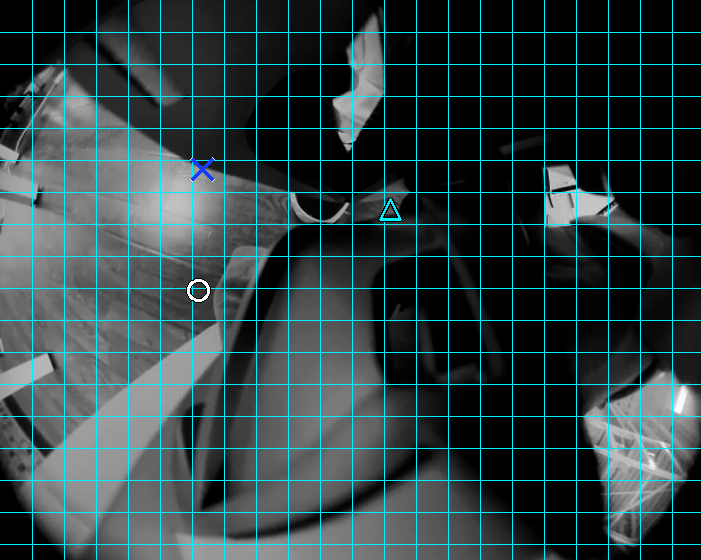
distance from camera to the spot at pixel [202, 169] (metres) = 0.196
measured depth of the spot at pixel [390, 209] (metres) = 0.309
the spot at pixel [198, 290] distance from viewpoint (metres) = 0.203
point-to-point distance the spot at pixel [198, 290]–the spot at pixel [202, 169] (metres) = 0.196
